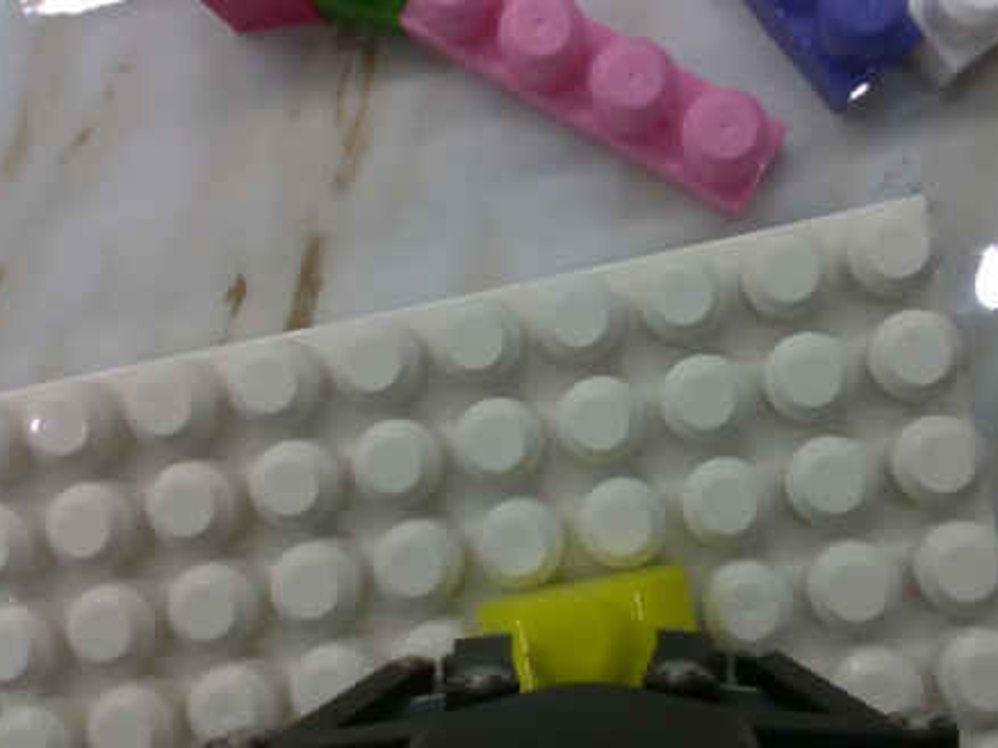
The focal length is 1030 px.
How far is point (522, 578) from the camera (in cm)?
30.6
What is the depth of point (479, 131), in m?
0.350
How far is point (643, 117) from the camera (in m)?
0.312
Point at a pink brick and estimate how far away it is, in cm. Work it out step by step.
Location: (595, 76)
Opposite edges: (559, 119), (610, 29)
Apparent size = sqrt((610 - 559)**2 + (119 - 29)**2) = 103 px
Physical size ~ 3.2 cm
Depth = focal length * physical size / apparent size = 1030 * 3.2 / 103 = 32.0 cm
